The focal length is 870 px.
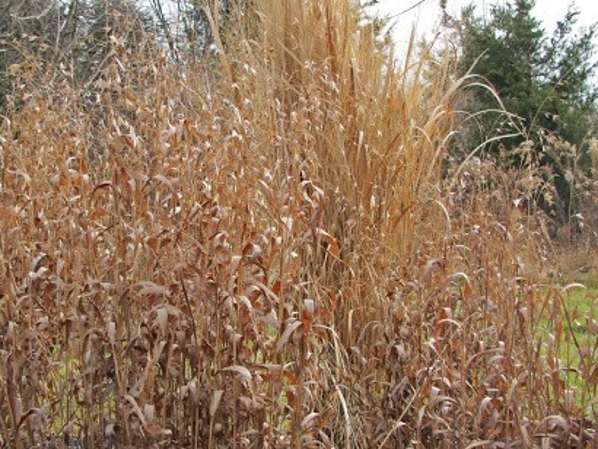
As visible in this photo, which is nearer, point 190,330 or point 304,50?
point 190,330

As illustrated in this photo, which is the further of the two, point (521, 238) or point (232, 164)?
point (521, 238)

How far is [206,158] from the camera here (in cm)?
239

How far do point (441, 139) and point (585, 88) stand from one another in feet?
45.6

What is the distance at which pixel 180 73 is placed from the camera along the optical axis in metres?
4.08

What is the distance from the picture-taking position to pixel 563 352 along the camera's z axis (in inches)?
224

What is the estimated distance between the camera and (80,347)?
1.89 meters

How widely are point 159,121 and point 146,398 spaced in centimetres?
91

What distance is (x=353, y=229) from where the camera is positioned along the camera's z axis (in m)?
3.59

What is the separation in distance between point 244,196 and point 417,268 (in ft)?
2.72

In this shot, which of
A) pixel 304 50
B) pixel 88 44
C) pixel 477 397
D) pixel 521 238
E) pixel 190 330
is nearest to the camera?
pixel 190 330

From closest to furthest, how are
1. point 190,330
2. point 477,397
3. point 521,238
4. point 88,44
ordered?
point 190,330 < point 477,397 < point 521,238 < point 88,44

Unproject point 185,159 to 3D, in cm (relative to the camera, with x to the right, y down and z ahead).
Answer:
(-27, -16, 208)

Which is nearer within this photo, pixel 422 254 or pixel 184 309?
pixel 184 309

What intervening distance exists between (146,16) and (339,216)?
683 cm

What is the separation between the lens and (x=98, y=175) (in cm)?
247

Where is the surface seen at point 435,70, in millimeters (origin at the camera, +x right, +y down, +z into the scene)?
(670, -756, 4364)

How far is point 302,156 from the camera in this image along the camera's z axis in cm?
356

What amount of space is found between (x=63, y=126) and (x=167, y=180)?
52.5 inches

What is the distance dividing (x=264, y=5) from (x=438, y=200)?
76.5 inches

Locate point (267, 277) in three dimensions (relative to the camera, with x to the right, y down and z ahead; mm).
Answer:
(-73, 123, 2001)

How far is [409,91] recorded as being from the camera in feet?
12.8

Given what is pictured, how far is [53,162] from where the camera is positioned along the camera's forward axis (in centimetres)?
308
